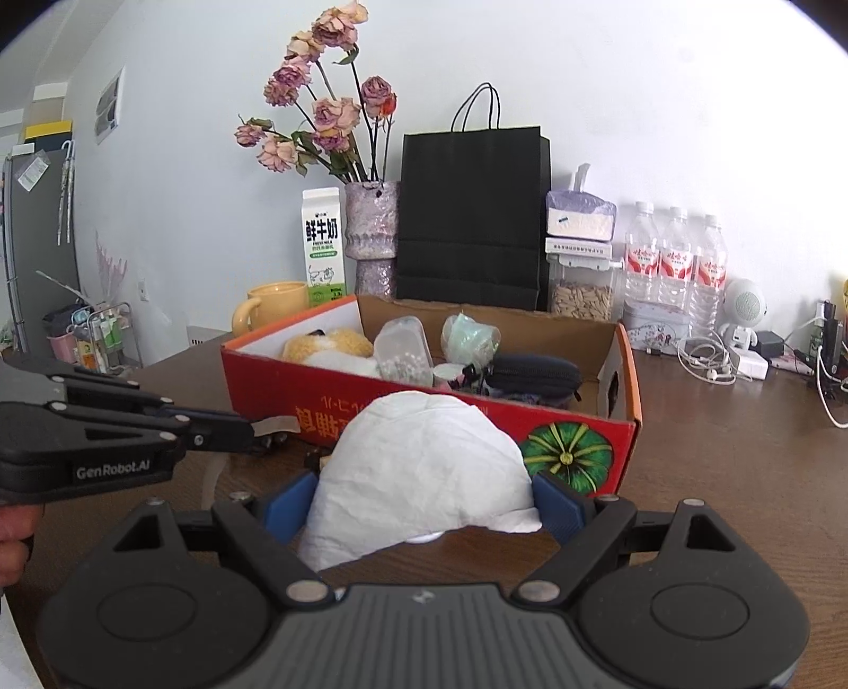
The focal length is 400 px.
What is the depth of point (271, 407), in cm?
30.7
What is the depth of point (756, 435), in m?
0.30
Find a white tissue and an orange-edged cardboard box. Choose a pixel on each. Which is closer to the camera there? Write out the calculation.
White tissue: at (419, 465), depth ≈ 12.4 cm
Orange-edged cardboard box: at (266, 386), depth ≈ 29.9 cm
Comparison: 12.4 < 29.9
Closer: white tissue
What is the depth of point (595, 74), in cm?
48.6
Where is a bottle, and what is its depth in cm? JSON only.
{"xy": [643, 235], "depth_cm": 55.2}
